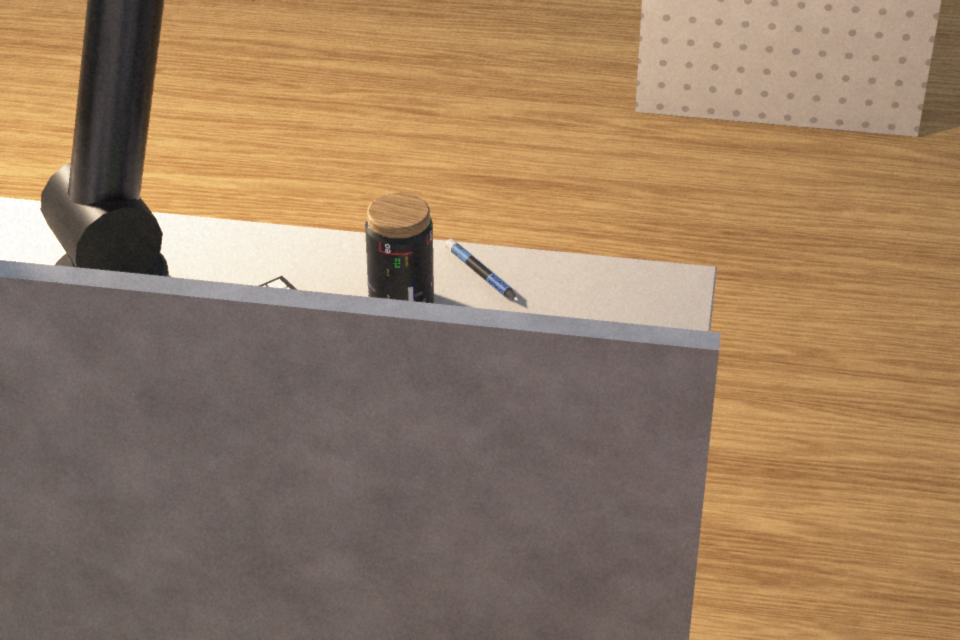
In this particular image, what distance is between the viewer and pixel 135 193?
2089 millimetres

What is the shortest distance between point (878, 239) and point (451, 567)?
2.04m

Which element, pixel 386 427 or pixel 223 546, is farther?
pixel 223 546

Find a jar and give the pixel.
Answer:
[400, 248]

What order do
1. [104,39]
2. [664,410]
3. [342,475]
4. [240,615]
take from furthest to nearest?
[104,39] > [240,615] > [342,475] > [664,410]

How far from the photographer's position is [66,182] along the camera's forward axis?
6.915 ft

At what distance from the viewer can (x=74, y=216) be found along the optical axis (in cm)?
207.3

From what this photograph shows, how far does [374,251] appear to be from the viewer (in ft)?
6.87

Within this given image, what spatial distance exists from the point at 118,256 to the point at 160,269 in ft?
0.27

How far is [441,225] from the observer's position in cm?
343.9

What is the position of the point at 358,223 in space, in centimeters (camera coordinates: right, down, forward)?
(-21.8, -17.3, 344.4)

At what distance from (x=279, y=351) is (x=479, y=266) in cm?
81.3

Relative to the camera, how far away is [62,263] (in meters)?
2.18

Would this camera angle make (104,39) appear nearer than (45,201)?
Yes

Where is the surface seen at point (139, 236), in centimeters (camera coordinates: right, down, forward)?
(-37.2, -9.1, 209.4)

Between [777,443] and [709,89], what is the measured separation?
3.027 ft

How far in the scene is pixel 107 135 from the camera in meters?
2.02

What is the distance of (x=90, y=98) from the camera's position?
2010 mm
